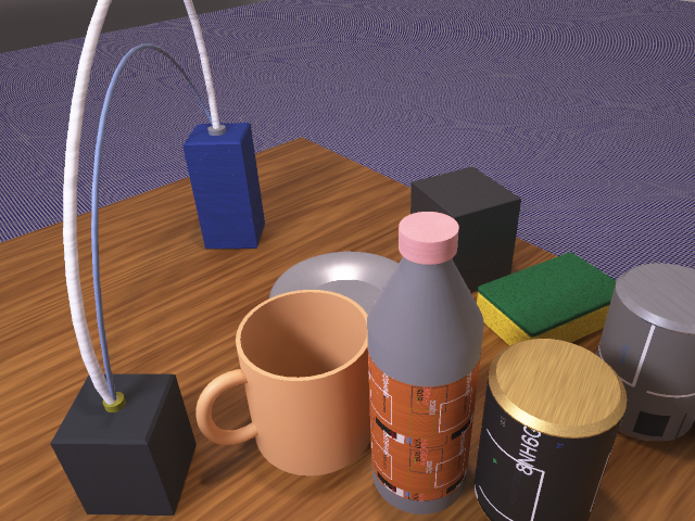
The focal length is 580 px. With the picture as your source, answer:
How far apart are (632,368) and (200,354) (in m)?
0.345

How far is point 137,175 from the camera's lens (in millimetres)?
2240

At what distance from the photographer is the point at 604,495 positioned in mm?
384

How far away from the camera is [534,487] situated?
32.6cm

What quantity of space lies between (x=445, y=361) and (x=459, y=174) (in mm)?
310

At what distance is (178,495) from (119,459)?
0.199ft

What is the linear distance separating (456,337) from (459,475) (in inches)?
4.81

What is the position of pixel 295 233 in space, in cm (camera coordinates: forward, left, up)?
(67.3, 6.0, 3.1)

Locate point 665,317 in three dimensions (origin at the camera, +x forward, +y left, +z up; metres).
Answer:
(0.363, -0.198, -0.036)

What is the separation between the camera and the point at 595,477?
1.065 ft

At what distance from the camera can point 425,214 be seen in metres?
0.302

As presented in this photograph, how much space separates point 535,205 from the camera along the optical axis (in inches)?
75.23

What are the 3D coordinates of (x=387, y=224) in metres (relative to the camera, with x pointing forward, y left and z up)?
(0.682, -0.047, 0.043)

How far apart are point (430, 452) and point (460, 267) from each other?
0.234 m

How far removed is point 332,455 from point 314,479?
0.078 feet

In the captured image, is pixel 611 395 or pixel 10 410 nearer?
pixel 611 395

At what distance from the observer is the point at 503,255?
558mm

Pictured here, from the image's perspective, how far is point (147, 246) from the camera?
2.180 feet

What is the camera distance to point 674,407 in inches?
15.44
